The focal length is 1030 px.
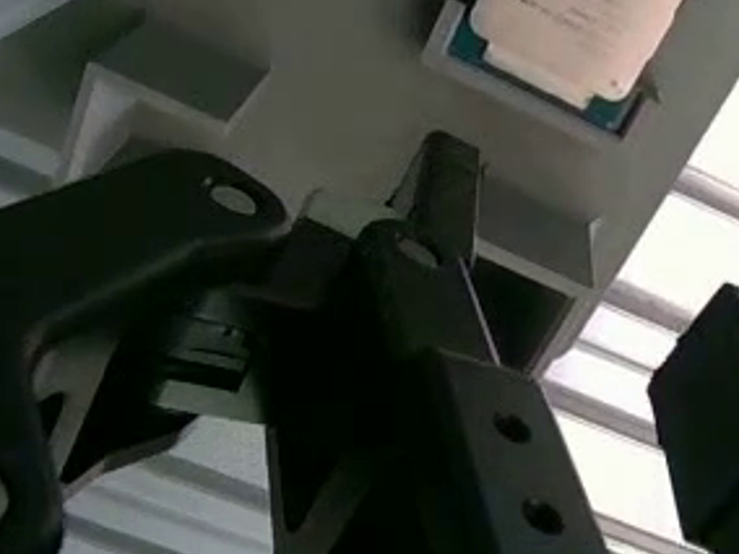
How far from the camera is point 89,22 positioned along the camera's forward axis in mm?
273

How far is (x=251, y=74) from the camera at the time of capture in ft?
0.873

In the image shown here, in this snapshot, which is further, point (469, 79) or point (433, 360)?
point (469, 79)

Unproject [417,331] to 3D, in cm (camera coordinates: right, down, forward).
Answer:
(0.5, 0.5, 9.8)

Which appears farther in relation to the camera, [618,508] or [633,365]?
[618,508]

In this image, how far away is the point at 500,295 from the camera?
0.924ft

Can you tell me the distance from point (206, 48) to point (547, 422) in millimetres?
201

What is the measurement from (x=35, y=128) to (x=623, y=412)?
0.186 metres

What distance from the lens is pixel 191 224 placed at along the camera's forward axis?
10.3 centimetres

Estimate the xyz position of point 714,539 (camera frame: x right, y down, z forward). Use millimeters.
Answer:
(43, 33, 122)

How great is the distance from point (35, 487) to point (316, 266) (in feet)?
0.161

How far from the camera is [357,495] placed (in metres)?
0.095

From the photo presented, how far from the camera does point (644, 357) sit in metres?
0.302

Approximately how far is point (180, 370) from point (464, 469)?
0.038 metres

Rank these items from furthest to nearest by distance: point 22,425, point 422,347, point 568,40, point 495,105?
point 495,105 → point 568,40 → point 422,347 → point 22,425

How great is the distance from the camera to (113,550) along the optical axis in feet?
1.197

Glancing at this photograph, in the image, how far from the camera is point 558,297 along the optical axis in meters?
0.256

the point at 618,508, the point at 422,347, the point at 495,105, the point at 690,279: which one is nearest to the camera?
the point at 422,347

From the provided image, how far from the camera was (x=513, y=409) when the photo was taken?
89 millimetres

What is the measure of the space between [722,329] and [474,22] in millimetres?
124

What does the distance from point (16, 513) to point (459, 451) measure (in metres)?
0.032

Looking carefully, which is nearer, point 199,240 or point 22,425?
point 22,425

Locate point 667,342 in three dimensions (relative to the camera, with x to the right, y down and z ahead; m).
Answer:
(0.089, 0.019, 0.298)
